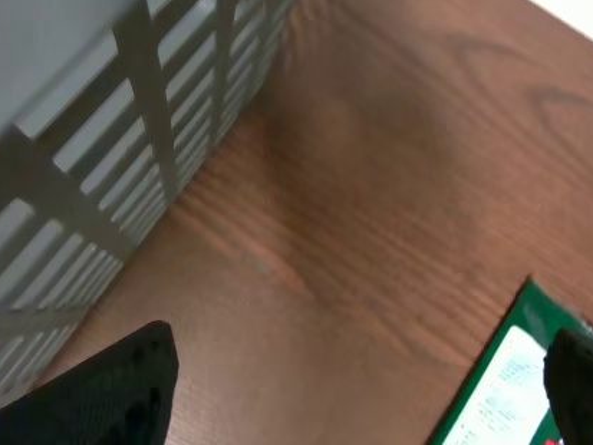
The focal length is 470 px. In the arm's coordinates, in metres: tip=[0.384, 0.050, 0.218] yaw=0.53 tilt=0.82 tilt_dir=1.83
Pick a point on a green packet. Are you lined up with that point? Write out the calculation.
Green packet: pixel (500, 414)
Where the gripper would land if lowered straight down: (259, 347)
Offset right in the picture ≈ 0.164 m
Offset up in the picture ≈ -0.043 m
Picture right, in the arm's axes = (cos(yaw), sin(yaw)) = (cos(0.53), sin(0.53)) = (0.863, 0.506)
Picture up, in the arm's axes = (-sin(yaw), cos(yaw)) = (-0.506, 0.863)
Move = offset right · picture right + offset up · picture up = 0.164 · (0.863, 0.506) + (-0.043) · (-0.506, 0.863) = (0.163, 0.046) m
Goal = tip + move = (0.384, 0.050) + (0.163, 0.046) = (0.547, 0.096) m
Distance to move = √(0.163² + 0.046²) = 0.169 m
Lined up (within 0.02 m)? 0.169 ≥ 0.02, so no
